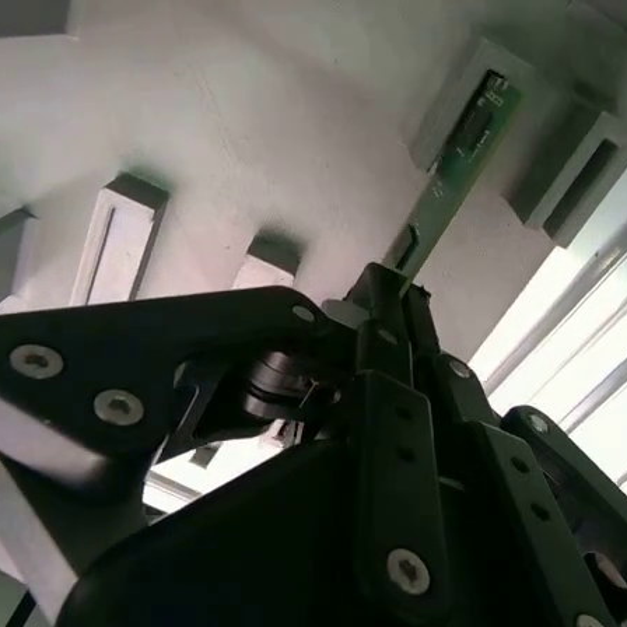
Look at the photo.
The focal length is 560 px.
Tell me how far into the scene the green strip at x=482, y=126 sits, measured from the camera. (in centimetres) 14.8 centimetres.
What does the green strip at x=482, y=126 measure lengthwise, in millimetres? 56 millimetres.
